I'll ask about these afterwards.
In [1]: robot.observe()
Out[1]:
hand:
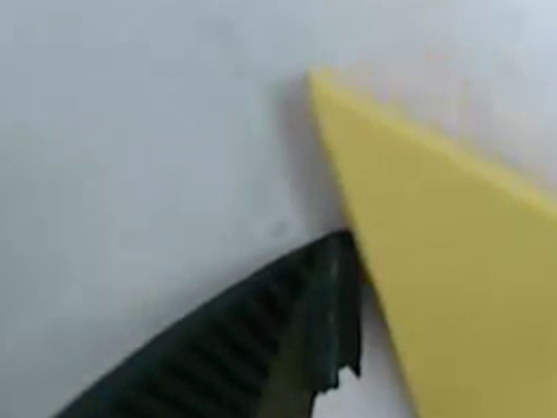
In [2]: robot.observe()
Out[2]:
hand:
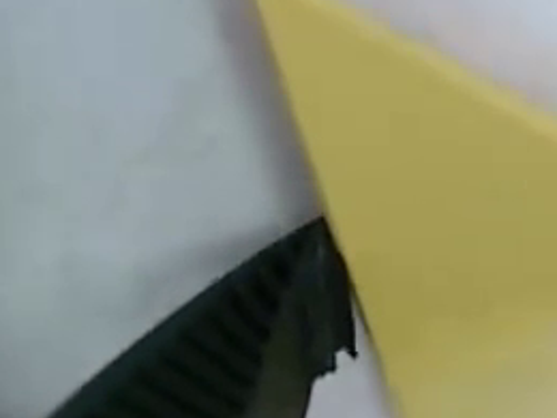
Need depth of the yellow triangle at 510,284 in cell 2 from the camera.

Depth: 11.6 cm.

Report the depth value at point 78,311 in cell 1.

Point 78,311 in cell 1 sits about 13.8 cm away.

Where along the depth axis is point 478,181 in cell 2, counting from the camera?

Around 11.2 cm.

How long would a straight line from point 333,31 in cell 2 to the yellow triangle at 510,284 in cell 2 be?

Roughly 3.8 cm.

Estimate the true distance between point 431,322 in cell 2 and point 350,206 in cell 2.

Straight line: 1.8 cm.

